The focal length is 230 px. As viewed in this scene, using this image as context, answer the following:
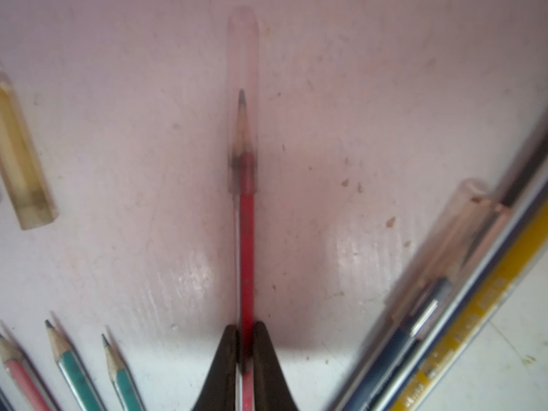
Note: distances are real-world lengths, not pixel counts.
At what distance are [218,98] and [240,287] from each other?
65 millimetres

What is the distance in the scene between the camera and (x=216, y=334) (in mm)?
98

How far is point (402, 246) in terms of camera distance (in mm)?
87

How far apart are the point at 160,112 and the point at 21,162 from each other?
2.35 inches

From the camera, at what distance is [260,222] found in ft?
0.277

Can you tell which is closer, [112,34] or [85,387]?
[112,34]

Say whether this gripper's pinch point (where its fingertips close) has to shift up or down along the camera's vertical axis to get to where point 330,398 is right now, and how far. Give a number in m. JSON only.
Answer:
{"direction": "down", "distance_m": 0.029}

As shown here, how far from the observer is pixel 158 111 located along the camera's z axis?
0.074m

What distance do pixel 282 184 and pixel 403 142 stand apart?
4.0 cm

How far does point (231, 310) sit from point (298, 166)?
0.200 ft

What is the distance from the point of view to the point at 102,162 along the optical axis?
7.8cm

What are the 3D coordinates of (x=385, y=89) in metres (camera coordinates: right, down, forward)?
(0.033, -0.033, 0.074)

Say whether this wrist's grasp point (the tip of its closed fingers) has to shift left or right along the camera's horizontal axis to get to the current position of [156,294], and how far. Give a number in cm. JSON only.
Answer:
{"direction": "left", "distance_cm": 3.9}

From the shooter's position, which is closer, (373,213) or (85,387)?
(373,213)

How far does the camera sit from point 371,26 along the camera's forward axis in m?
0.069

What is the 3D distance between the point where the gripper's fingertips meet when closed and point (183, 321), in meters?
0.029

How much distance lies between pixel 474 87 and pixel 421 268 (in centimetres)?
5.5

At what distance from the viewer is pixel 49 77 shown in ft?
0.230

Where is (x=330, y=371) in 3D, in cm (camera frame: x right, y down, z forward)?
(2.3, 6.6, 10.2)

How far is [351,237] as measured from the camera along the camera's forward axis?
8.6cm

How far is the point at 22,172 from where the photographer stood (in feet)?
0.255

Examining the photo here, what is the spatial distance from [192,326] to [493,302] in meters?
0.111

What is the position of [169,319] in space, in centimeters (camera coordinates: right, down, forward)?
(-4.6, 4.6, 9.6)

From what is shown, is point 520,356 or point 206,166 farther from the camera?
point 520,356

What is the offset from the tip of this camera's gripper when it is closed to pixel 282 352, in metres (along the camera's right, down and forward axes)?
(0.013, -0.005, -0.018)
